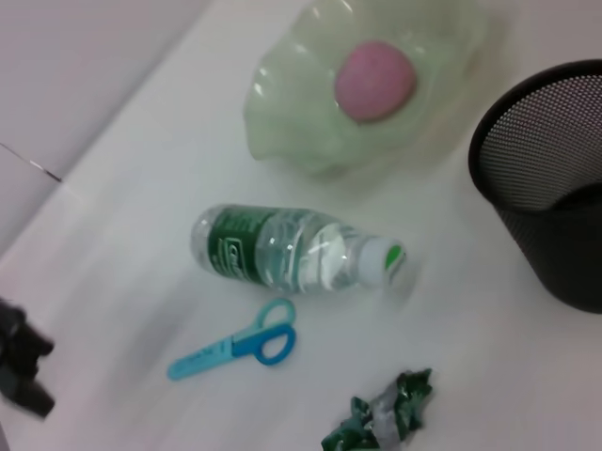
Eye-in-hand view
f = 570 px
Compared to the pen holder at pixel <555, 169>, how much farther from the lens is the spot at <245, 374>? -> 4.3in
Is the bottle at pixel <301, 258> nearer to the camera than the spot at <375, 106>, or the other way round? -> the bottle at pixel <301, 258>
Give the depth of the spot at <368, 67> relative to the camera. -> 17.4in
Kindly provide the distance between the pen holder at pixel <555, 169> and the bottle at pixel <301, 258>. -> 6.3in
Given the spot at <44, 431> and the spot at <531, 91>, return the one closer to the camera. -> the spot at <531, 91>
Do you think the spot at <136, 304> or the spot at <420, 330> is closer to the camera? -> the spot at <420, 330>
